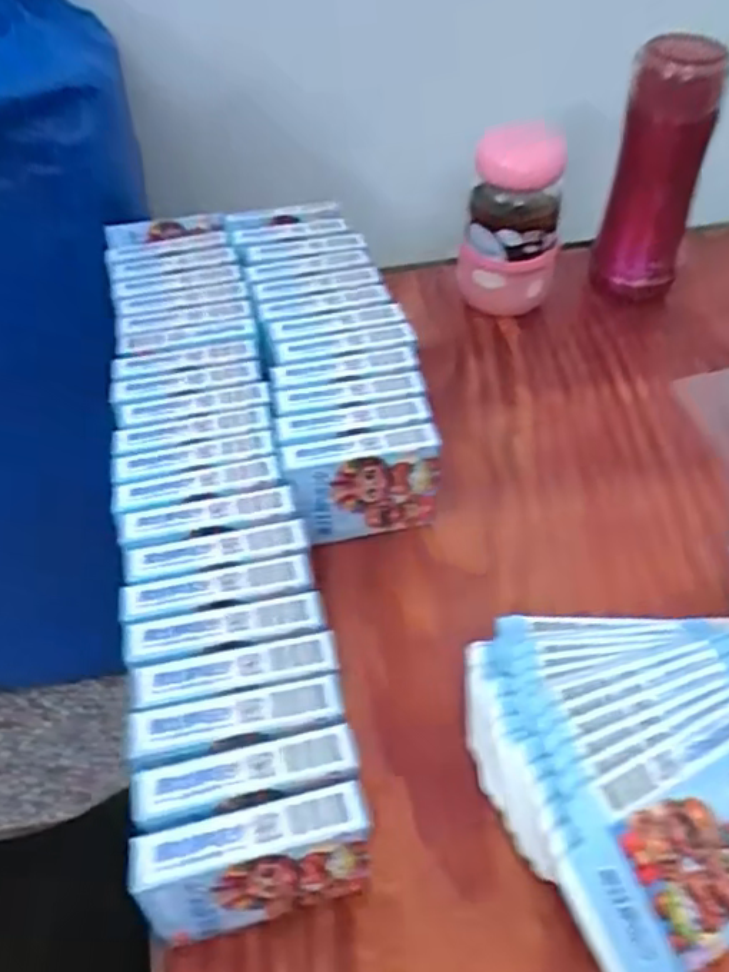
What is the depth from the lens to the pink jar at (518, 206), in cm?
64.9
